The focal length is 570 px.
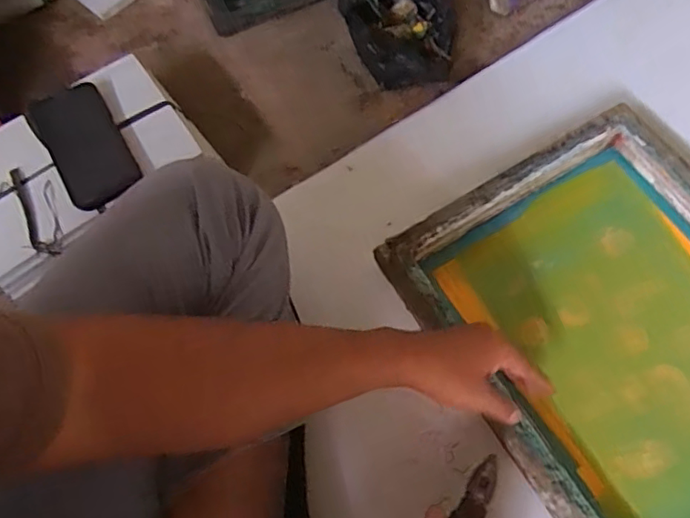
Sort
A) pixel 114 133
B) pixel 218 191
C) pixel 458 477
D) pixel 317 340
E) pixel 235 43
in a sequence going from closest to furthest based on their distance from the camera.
pixel 317 340 < pixel 218 191 < pixel 458 477 < pixel 114 133 < pixel 235 43

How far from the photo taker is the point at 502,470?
1.943 ft

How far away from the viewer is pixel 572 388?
58.5 centimetres

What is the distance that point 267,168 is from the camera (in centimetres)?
79.5

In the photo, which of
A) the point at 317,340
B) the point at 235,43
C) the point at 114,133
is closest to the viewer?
the point at 317,340

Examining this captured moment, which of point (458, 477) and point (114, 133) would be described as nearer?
point (458, 477)

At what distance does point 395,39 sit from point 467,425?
19.48 inches

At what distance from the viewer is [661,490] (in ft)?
1.76

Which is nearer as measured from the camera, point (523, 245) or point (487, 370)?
point (487, 370)

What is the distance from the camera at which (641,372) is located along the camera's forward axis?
0.58 metres

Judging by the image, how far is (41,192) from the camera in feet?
2.22

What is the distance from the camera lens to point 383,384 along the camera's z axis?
18.80 inches

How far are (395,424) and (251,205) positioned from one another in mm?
262

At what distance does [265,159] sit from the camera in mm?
800

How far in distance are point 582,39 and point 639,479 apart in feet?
1.83

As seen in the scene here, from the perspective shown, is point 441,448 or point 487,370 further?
point 441,448

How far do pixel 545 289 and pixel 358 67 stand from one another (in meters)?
0.43

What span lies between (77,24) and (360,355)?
0.74 meters

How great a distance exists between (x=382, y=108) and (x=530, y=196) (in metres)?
0.26

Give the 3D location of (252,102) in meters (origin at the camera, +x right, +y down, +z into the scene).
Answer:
(-0.126, -0.221, 0.826)

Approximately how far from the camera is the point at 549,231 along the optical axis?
2.101ft

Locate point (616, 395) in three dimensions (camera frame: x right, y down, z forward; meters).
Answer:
(0.285, 0.143, 0.575)

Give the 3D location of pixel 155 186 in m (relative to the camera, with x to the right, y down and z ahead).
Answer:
(-0.159, -0.062, 0.512)
